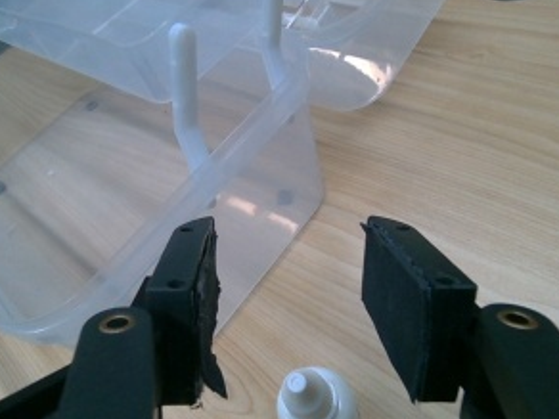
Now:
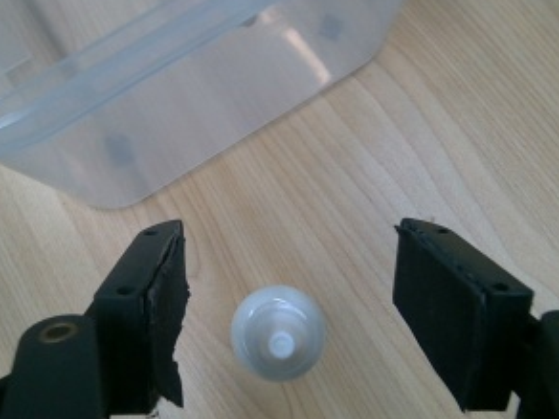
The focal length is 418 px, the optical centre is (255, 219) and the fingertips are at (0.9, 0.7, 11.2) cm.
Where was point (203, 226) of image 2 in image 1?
[244, 367]
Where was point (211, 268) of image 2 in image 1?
[252, 389]
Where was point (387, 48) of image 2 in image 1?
[329, 193]
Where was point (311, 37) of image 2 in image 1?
[273, 207]
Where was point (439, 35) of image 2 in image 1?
[360, 171]
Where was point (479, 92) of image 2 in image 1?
[406, 192]
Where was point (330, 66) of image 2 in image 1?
[294, 219]
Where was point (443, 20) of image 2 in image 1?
[358, 161]
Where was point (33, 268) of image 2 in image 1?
out of view
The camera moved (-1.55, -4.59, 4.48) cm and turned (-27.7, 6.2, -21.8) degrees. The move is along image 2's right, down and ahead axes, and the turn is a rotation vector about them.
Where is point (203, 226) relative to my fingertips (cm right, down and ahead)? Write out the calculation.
Same point in image 1: (244, 367)
Lens distortion: small
Without the rotation = (244, 367) rotated by (27.7, -6.2, 21.8) degrees = (185, 141)
Disparity in y = 141 - 226 = -85 px
Pixels from centre = 141 - 219 = -78 px
Depth = (focal length * move down - pixels from centre * move ahead) / disparity = (418 * (-4.59) - (-78) * 4.48) / (-85) = (-1918.62 - (-349.44)) / (-85) = -1569.18 / (-85) = 18.5 cm
Right of the camera = (x - centre x) * depth / focal length = (203 - 255) * 18.5 / 418 = -2.3 cm
Down from the camera = (y - centre y) * depth / focal length = (226 - 219) * 18.5 / 418 = 0.3 cm
From the fingertips = (right, down, depth) - fingertips = (-2.3, 0.3, 18.5) - (0.9, 0.7, 11.2) = (-3.2, -0.4, 7.3) cm
Between the fingers? no
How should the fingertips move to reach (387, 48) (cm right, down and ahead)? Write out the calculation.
Same point in image 1: (329, 193)
Lens distortion: small
Without the rotation = (329, 193) rotated by (27.7, -6.2, 21.8) degrees = (337, 0)
Disparity in x = 337 - 387 = -50 px
Pixels from centre = 337 - 255 = 82 px
Depth = (focal length * move right - pixels from centre * move ahead) / disparity = (418 * (-1.55) - 82 * 4.48) / (-50) = (-647.9 - 367.36) / (-50) = -1015.26 / (-50) = 20.3 cm
Right of the camera = (x - centre x) * depth / focal length = (387 - 255) * 20.3 / 418 = 6.4 cm
Down from the camera = (y - centre y) * depth / focal length = (48 - 219) * 20.3 / 418 = -8.3 cm
From the fingertips = (right, down, depth) - fingertips = (6.4, -8.3, 20.3) - (0.9, 0.7, 11.2) = (5.5, -9.0, 9.1) cm
Between the fingers? no
